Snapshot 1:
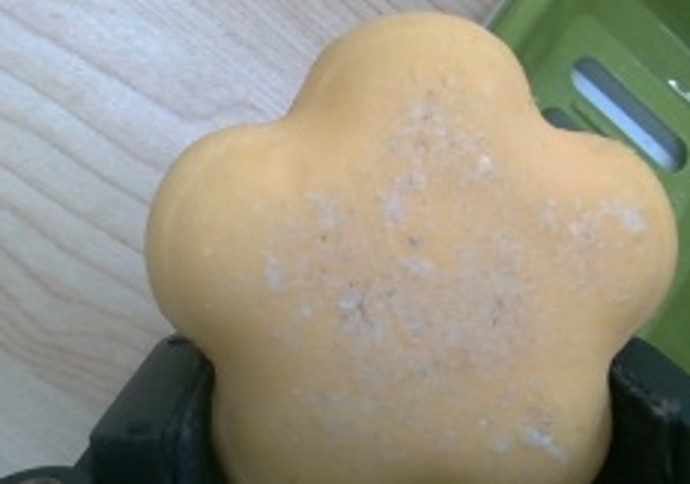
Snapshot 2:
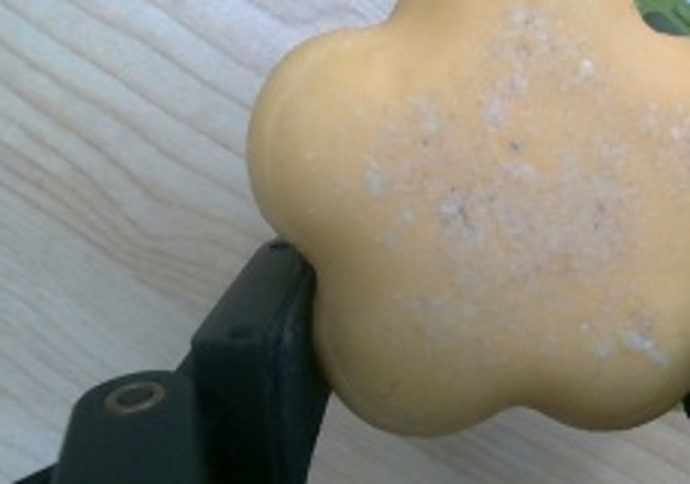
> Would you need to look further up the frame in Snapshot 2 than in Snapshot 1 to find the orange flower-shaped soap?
Yes.
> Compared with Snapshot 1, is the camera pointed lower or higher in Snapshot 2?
Lower.
